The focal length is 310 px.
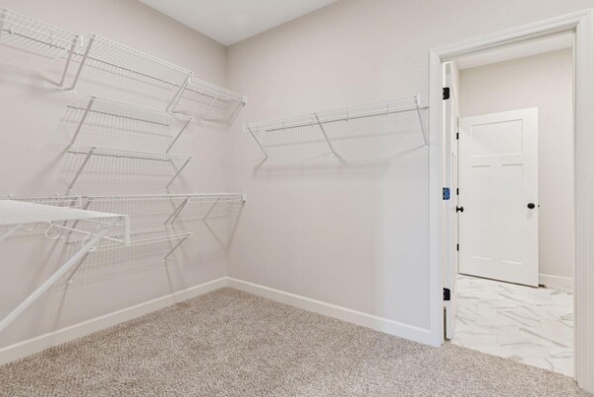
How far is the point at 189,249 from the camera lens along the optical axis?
2895 mm

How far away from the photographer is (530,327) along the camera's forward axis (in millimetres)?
2342

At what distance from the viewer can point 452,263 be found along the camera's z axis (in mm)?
2164

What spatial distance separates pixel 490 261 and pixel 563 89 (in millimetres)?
1924

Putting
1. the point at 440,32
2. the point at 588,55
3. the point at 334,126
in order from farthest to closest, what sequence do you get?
the point at 334,126 → the point at 440,32 → the point at 588,55

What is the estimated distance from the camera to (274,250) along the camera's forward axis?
2873 mm

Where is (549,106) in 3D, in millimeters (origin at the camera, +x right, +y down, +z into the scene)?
(2621, -951, 3229)

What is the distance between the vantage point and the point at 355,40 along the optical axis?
7.67 feet

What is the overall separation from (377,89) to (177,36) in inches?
70.0

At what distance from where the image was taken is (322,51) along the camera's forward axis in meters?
2.52

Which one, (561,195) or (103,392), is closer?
(103,392)

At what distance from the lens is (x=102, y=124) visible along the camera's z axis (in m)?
2.27

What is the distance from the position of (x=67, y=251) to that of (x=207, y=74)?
6.19 feet

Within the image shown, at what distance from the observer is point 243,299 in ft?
9.35

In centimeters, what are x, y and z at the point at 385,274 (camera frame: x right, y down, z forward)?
(63, 54, 225)

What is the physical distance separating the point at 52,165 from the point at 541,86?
4.40 m

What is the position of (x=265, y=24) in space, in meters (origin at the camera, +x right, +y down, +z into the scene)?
(-0.28, -1.53, 2.75)

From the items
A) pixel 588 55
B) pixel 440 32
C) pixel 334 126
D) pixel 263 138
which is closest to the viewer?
pixel 588 55

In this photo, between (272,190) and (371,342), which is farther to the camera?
(272,190)

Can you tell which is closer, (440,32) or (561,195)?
(440,32)

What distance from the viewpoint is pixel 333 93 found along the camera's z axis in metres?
2.46

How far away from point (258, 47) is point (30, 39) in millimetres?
1670

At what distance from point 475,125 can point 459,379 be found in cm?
289
